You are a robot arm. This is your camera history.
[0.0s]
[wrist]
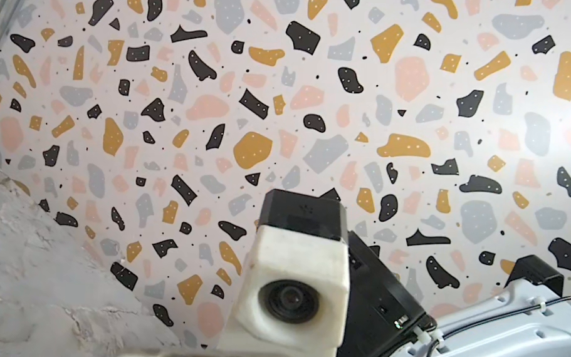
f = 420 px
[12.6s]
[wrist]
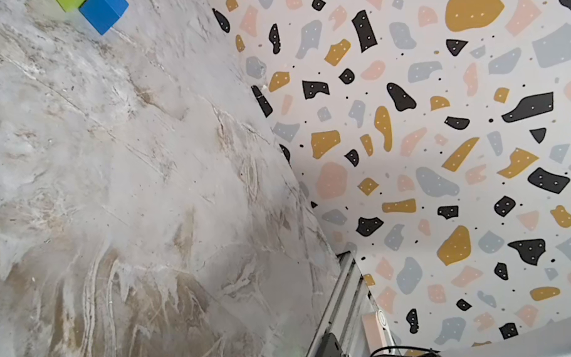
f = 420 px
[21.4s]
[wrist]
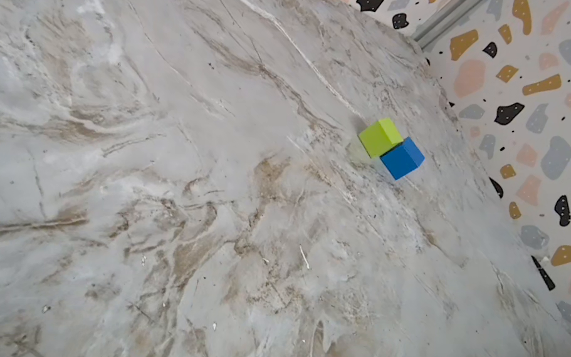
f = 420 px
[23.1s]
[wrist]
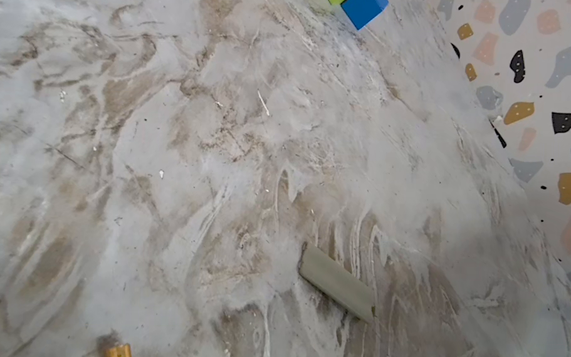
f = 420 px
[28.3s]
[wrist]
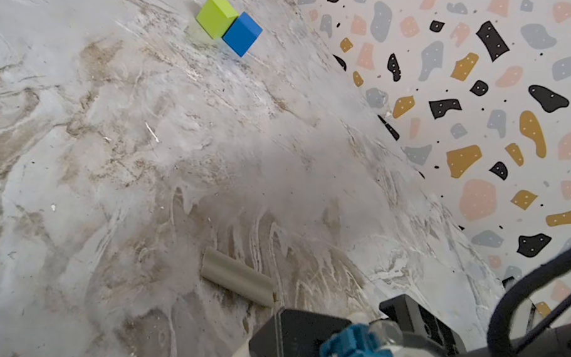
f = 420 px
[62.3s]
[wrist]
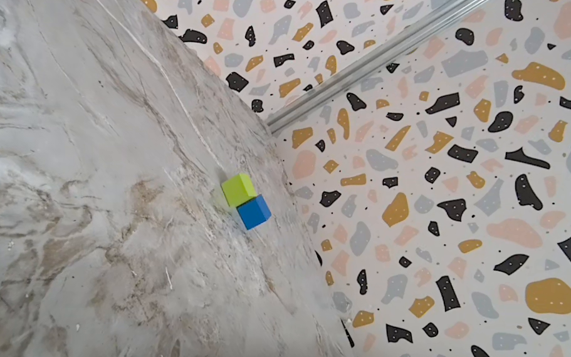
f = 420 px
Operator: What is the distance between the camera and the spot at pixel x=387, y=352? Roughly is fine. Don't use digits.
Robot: Seventy-eight centimetres
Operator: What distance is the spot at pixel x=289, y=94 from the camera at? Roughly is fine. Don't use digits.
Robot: Ninety-four centimetres
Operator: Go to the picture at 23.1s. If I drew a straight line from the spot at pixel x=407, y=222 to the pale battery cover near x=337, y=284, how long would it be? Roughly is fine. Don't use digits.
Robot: Thirteen centimetres
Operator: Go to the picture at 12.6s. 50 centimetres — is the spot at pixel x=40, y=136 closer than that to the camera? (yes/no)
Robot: Yes
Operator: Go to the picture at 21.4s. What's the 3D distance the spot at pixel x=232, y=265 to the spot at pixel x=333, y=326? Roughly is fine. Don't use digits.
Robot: Ten centimetres
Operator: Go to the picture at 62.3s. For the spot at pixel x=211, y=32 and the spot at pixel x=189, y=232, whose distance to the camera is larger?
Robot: The spot at pixel x=211, y=32
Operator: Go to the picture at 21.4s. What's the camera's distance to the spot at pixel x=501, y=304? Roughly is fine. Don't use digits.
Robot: Fifty-five centimetres
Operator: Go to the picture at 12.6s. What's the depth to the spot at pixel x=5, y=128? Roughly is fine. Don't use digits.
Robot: Twenty-six centimetres
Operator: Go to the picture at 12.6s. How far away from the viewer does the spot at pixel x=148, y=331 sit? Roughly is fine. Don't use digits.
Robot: Thirty-one centimetres
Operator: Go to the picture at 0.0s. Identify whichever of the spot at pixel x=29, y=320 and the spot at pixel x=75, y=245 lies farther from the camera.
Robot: The spot at pixel x=75, y=245
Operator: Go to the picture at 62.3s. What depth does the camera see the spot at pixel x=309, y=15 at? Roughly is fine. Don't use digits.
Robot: Seventy-eight centimetres
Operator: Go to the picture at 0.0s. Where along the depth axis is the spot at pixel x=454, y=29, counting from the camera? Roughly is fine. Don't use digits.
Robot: Seventy-one centimetres
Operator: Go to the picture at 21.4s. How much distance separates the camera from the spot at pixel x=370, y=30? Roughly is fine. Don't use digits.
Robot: Seventy-two centimetres
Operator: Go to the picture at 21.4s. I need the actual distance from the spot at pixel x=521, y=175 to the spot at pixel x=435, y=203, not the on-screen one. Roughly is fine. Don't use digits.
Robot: Twenty-nine centimetres
